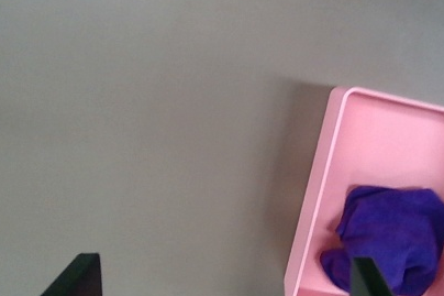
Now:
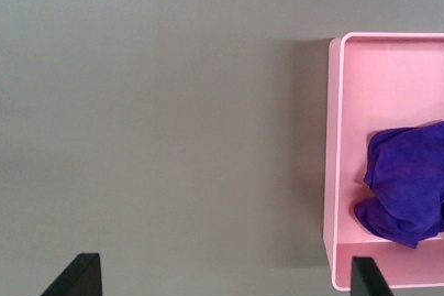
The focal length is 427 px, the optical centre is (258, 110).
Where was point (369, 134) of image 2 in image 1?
[350, 187]
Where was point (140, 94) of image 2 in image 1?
[136, 99]
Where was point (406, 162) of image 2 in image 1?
[380, 221]
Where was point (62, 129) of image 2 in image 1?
[50, 117]
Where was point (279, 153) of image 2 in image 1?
[259, 186]
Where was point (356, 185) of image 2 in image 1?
[327, 233]
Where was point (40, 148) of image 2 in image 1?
[23, 130]
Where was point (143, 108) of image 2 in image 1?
[136, 114]
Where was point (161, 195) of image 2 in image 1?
[133, 203]
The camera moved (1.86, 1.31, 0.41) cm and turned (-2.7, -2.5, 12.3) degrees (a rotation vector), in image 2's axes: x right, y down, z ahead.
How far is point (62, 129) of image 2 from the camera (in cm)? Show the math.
In image 1: (50, 117)
Lens distortion: small
Corrected for the turn = (50, 117) rotated by (2.7, 2.5, -12.3) degrees = (77, 138)
Disparity in x = 77 - 62 = 15 px
Pixels from centre = 77 - 258 = -181 px
Depth = (focal length × move right - pixels from centre × move ahead) / disparity = (427 × 1.86 - (-181) × 0.41) / 15 = (794.22 - (-74.21)) / 15 = 868.43 / 15 = 57.9 cm
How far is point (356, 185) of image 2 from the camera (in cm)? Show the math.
In image 1: (327, 233)
Lens distortion: small
Corrected for the turn = (327, 233) rotated by (2.7, 2.5, -12.3) degrees = (368, 193)
Disparity in x = 368 - 356 = 12 px
Pixels from centre = 368 - 258 = 110 px
Depth = (focal length × move right - pixels from centre × move ahead) / disparity = (427 × 1.86 - 110 × 0.41) / 12 = (794.22 - 45.1) / 12 = 749.12 / 12 = 62.4 cm
